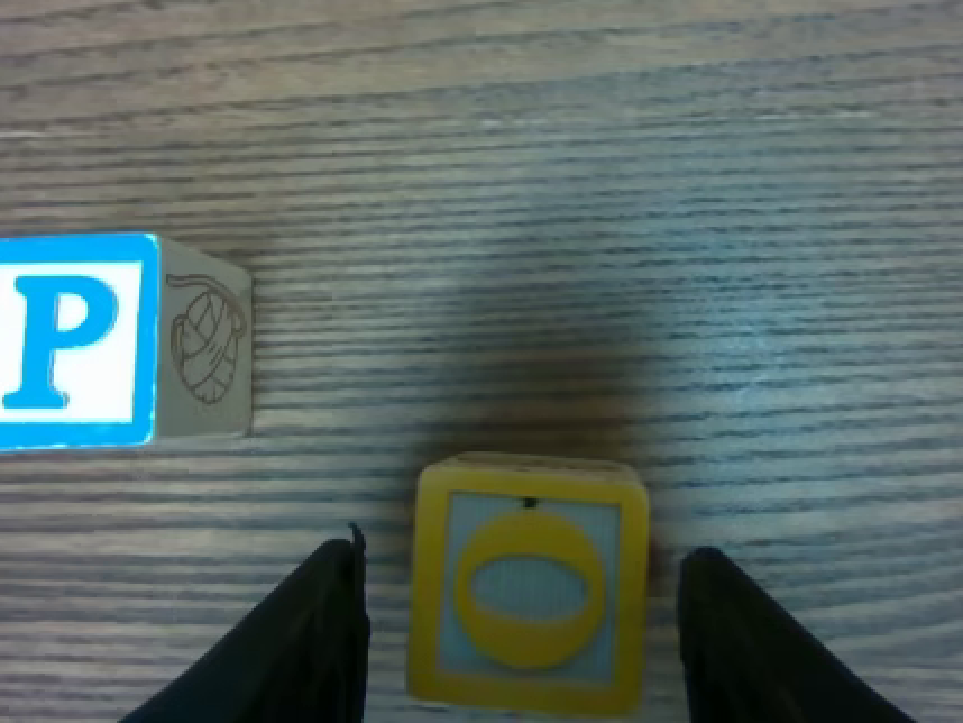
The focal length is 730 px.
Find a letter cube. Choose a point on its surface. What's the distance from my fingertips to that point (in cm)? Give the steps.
Where the fingertips would meet: pixel (539, 583), depth ≈ 9.5 cm
Letter cube: pixel (106, 317), depth ≈ 10.0 cm
Forward = object depth − fingertip depth = 10.0 − 9.5 = 0.5 cm
Right of the fingertips ≈ -6.0 cm
Down from the fingertips ≈ -3.5 cm
Distance = √(forward² + right² + down²) = √(0.5² + (-6.0)² + (-3.5)²) = 7.0 cm
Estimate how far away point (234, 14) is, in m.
0.137
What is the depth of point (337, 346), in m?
0.128
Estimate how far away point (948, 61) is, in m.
0.127
